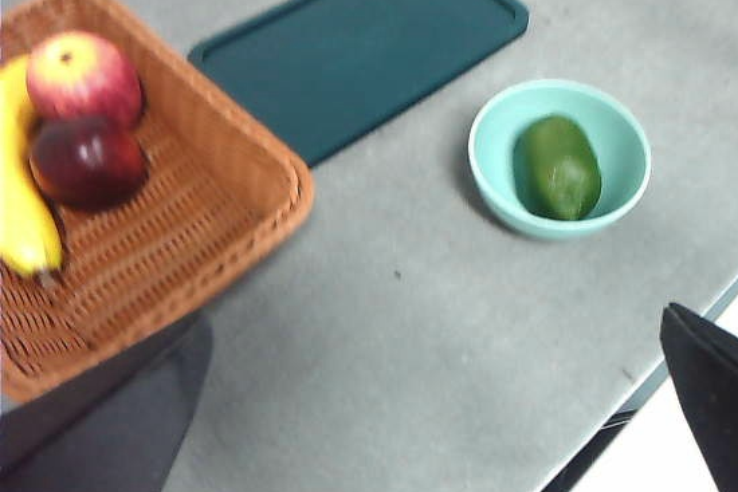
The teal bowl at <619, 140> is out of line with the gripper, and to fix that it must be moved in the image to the left.
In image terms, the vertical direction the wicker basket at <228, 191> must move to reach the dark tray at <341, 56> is up.
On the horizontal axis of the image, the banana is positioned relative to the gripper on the left.
